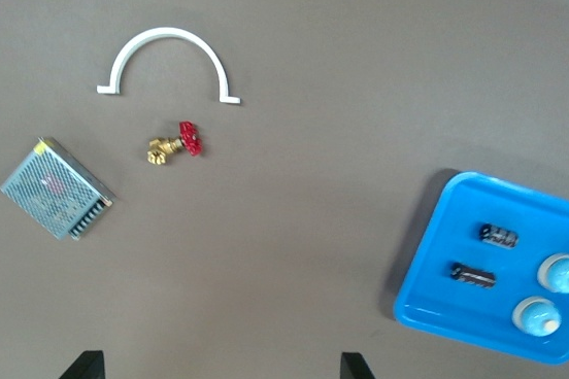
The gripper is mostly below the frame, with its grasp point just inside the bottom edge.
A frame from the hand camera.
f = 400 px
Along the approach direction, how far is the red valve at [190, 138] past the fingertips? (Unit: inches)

about 16.0 in

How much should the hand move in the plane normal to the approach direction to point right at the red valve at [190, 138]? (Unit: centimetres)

left: 7.0 cm; up: 14.5 cm

